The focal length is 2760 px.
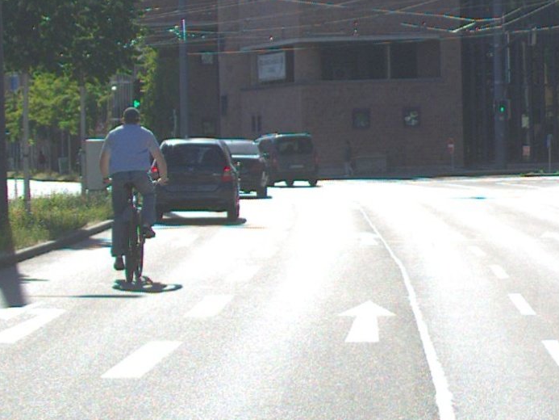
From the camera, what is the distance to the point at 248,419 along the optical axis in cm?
1498

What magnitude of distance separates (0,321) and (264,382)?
18.8 ft

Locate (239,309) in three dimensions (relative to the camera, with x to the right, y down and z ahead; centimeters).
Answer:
(-34, 85, 2386)

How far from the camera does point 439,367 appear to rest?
18310 mm

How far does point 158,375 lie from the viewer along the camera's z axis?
701 inches

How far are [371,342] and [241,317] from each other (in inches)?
112

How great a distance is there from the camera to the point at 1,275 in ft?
95.7

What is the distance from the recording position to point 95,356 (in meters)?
19.1

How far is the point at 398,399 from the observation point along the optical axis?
16052 mm

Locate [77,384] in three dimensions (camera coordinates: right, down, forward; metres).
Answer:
(-1.25, 1.07, 17.29)

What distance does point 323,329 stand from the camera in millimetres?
21650

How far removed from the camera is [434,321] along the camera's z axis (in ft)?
73.6

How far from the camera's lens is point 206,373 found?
58.5 feet

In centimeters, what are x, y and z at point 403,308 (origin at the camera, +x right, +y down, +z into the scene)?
(107, 85, 2383)
